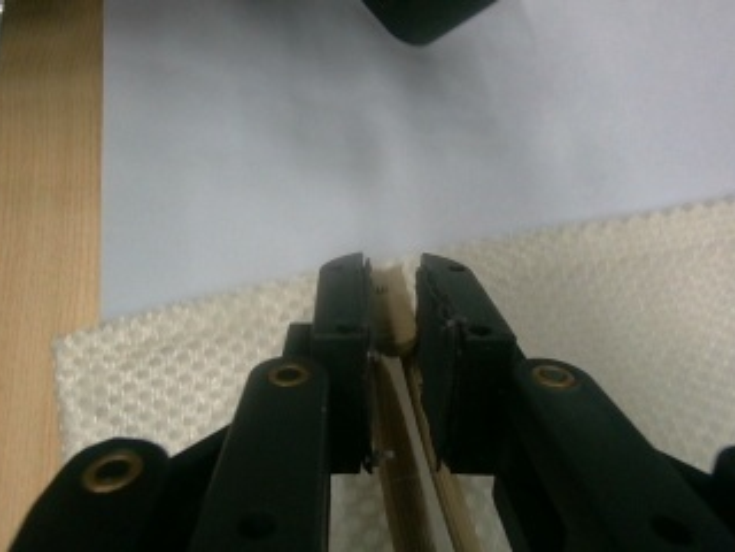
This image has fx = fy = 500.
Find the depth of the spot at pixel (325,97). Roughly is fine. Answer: Around 164 mm.
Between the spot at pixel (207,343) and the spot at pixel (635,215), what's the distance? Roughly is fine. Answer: Around 128 mm.
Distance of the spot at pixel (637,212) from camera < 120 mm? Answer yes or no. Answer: No.
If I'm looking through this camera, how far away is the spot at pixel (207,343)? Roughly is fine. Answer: Around 127 mm.
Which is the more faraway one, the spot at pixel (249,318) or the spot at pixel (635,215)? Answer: The spot at pixel (635,215).
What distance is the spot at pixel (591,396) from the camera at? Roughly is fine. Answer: Around 64 mm.
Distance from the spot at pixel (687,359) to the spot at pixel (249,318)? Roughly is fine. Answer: Around 114 mm.
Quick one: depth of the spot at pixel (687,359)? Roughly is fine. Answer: Around 134 mm.
